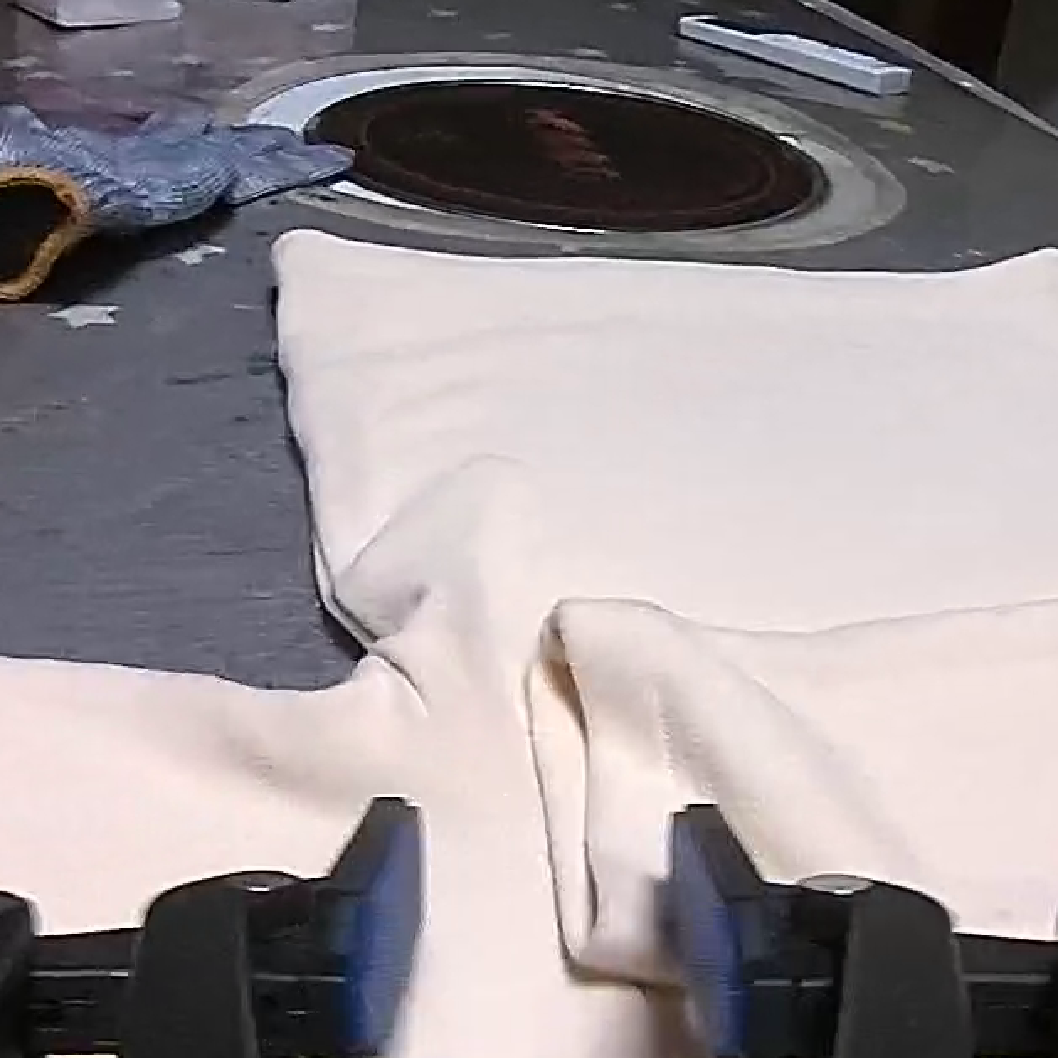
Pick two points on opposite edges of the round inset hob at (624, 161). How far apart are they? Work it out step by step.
Real size ≈ 23.8 cm
Edge pixels: (307, 128), (827, 183)
Size in the image = √((827 − 307)² + (183 − 128)²) = 523 px
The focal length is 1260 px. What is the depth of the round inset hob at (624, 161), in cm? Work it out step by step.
Depth = focal length × real size / size in the image = 1260 × 23.8 / 523 = 57.3 cm
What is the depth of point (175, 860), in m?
0.182
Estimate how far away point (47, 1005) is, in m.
0.091
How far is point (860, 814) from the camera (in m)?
0.194
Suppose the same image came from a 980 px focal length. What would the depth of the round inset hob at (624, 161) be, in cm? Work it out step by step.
Depth = focal length × real size / size in the image = 980 × 23.8 / 523 = 44.6 cm
